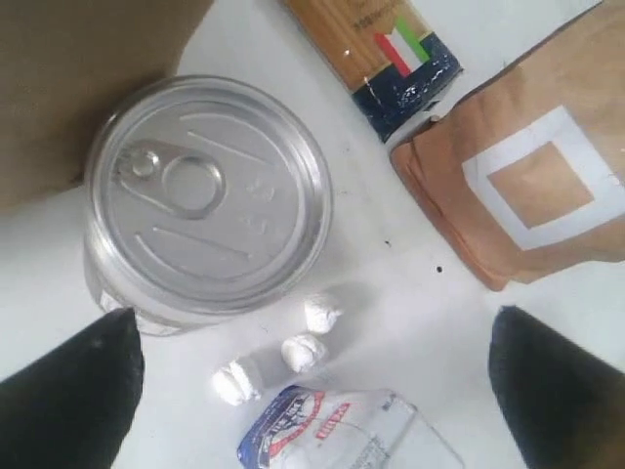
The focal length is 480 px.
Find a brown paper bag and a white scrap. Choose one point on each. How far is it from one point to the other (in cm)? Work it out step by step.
Brown paper bag: pixel (518, 176), depth: about 26.4 cm
White scrap: pixel (305, 352), depth: about 25.5 cm
Gap across the image: about 14.9 cm
Depth gap = 26.4 - 25.5 = 0.9 cm
Distance = sqrt(gap across the image^2 + depth gap^2) = sqrt(14.9^2 + 0.9^2) = 14.9 cm
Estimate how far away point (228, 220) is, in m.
0.15
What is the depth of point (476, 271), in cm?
32.7
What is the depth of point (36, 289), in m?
0.22
